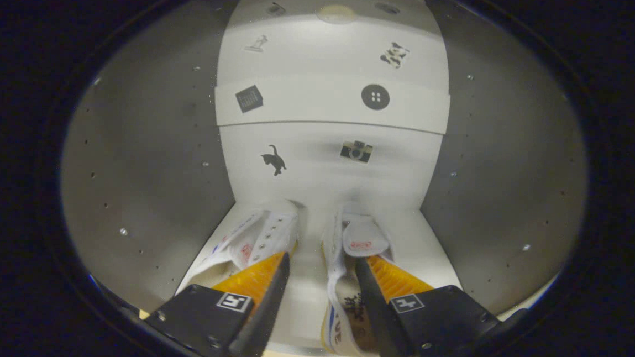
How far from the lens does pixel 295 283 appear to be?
145 mm

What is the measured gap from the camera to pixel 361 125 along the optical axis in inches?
8.51

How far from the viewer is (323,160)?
0.801 feet

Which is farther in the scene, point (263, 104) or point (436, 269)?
point (263, 104)

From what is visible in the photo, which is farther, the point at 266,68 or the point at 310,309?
the point at 266,68

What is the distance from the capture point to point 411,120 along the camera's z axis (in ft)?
0.675

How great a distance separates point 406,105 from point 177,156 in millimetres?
294

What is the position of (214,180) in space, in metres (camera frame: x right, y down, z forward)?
(-0.152, 0.002, 0.232)

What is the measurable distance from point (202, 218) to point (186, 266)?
84mm

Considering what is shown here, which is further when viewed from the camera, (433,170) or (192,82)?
(433,170)

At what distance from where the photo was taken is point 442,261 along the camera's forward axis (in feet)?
0.532

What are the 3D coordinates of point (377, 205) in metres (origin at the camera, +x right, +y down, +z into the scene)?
(0.097, 0.049, 0.273)

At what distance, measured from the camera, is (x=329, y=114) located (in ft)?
0.695

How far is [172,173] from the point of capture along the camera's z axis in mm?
151

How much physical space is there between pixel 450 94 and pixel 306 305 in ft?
1.143

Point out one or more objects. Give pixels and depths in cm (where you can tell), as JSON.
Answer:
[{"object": "shoe cabinet", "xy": [145, 166]}, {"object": "white back panel", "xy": [328, 166], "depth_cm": 24.7}]

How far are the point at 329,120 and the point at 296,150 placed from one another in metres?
0.064

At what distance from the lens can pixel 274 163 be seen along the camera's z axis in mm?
251
